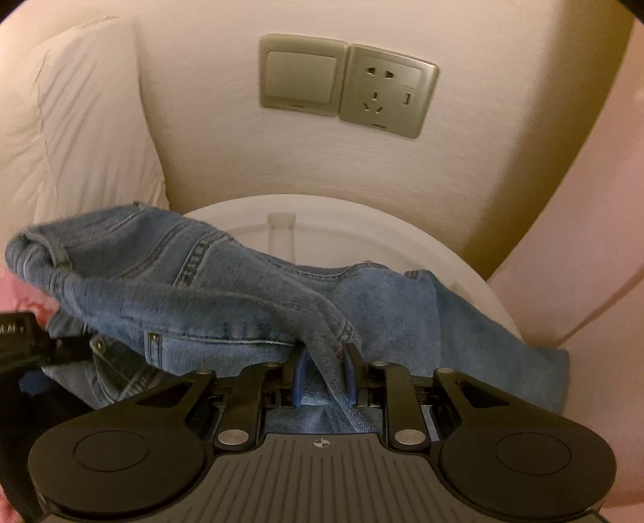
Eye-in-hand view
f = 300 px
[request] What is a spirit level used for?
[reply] A spirit level is used to check whether a surface is perfectly horizontal or vertical.
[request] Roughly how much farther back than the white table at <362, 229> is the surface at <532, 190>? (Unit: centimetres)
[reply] 8.8 cm
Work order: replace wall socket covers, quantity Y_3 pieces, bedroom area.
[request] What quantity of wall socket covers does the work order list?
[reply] The work order lists Y_3 pieces.
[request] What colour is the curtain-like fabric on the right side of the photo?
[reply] Pale pink.
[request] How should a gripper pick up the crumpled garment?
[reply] Pinch a fold and lift slowly.
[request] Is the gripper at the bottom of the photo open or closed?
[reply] The gripper is open, with a gap between its two fingers.
